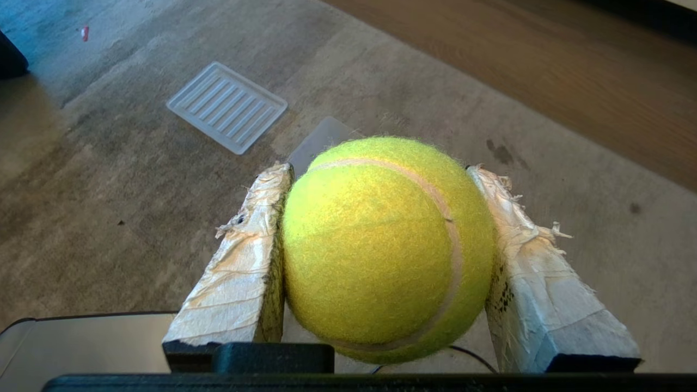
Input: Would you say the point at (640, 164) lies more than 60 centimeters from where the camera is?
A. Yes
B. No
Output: A
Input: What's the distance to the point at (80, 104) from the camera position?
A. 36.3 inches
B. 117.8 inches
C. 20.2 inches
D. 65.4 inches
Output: A
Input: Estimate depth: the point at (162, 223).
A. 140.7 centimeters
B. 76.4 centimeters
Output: B
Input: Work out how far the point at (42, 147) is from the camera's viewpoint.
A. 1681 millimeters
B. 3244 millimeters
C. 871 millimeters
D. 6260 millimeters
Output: C
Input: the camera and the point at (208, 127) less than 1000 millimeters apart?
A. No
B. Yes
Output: B
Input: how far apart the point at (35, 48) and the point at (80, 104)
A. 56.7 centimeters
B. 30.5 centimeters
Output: B
